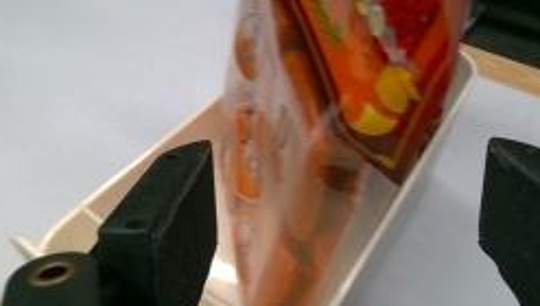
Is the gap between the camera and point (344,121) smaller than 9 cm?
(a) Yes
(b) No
(b) No
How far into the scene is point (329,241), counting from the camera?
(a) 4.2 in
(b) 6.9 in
(b) 6.9 in
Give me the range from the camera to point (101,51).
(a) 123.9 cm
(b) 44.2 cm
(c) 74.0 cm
(b) 44.2 cm
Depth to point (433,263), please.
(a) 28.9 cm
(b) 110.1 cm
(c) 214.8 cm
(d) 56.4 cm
(a) 28.9 cm
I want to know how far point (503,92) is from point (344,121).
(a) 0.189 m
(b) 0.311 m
(b) 0.311 m
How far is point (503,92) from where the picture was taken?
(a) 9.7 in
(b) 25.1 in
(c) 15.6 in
(c) 15.6 in
